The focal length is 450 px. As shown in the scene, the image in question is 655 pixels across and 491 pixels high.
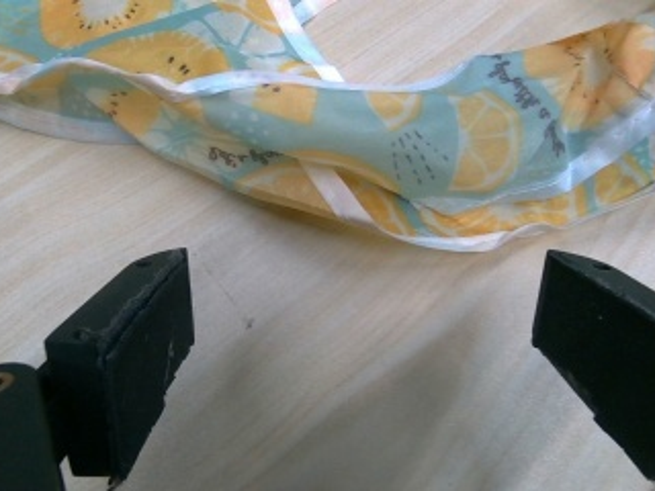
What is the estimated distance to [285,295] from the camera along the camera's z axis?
0.126 metres

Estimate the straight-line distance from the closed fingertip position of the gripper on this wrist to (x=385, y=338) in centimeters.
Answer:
2.1

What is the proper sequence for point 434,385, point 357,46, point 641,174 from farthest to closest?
point 357,46, point 641,174, point 434,385

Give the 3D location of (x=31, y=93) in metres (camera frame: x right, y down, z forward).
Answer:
(-0.090, -0.047, 0.134)

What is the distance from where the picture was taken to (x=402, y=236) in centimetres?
12.6

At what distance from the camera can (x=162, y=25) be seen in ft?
0.460

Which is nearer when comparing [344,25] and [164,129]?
[164,129]

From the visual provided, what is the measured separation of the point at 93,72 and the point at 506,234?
12.9cm

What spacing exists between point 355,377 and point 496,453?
0.130 feet

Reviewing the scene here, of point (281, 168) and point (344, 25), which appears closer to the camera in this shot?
point (281, 168)

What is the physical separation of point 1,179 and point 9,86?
0.093 ft

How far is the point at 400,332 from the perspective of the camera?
12.2cm

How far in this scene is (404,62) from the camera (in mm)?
159

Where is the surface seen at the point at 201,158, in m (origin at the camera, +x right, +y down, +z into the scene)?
(-0.038, -0.026, 0.134)

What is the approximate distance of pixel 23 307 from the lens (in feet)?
0.403

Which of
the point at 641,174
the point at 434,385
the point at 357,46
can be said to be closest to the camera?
the point at 434,385

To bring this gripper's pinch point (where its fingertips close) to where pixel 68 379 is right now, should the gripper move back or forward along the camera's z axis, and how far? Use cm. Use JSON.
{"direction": "back", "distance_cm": 5.1}

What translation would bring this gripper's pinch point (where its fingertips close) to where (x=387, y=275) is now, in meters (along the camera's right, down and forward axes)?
(0.008, 0.001, 0.016)

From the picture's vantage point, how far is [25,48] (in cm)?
14.0

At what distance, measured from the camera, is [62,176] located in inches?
5.45

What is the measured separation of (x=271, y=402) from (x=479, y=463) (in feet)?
0.178

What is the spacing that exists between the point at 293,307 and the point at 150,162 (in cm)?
6.7

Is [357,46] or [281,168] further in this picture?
[357,46]

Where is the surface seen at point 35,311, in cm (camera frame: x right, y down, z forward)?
(-8.1, 1.9, 12.3)

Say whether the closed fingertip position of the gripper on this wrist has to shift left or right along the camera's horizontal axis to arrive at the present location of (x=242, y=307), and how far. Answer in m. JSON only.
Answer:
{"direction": "left", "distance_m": 0.033}

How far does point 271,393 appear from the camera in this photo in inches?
4.53

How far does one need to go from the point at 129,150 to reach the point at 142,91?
23 mm
